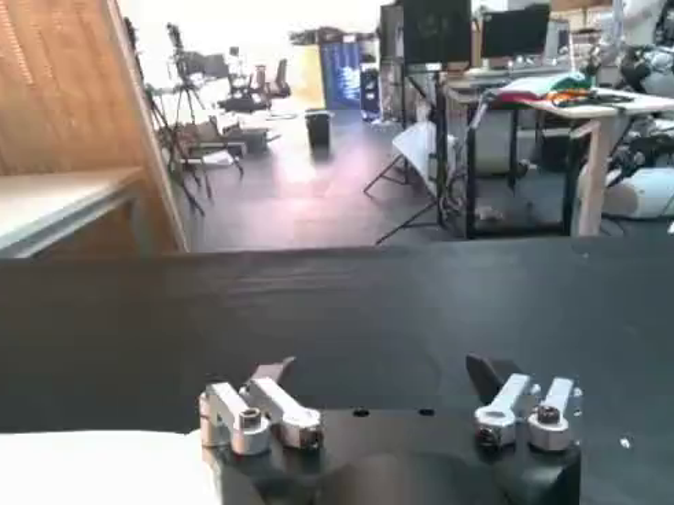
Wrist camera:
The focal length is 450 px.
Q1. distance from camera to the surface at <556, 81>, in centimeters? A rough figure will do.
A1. 161cm.

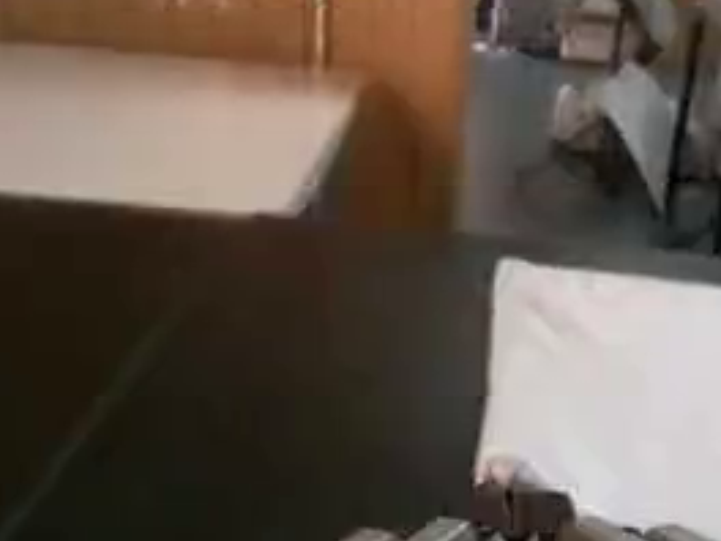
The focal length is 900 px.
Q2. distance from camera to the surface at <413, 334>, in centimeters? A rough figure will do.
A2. 51cm.

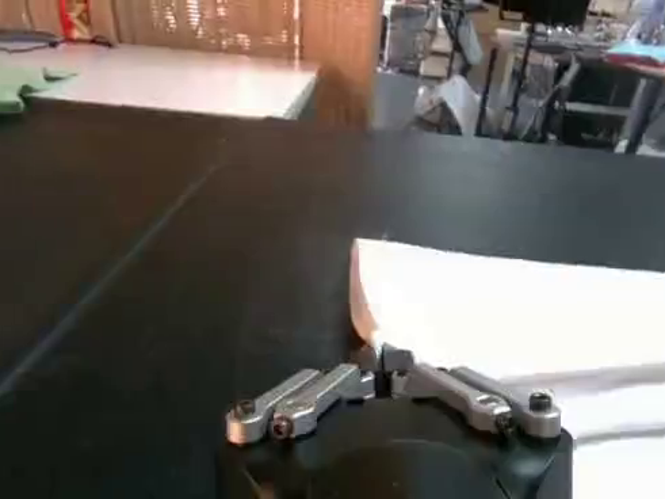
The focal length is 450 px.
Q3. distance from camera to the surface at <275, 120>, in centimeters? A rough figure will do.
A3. 57cm.

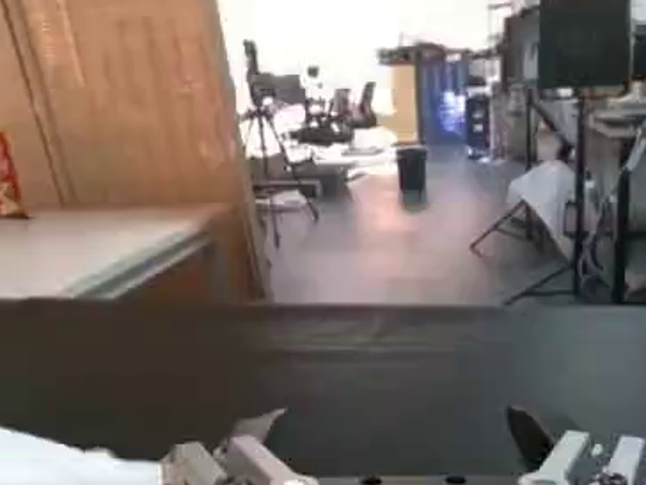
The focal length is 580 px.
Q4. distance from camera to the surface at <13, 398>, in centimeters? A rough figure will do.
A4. 56cm.

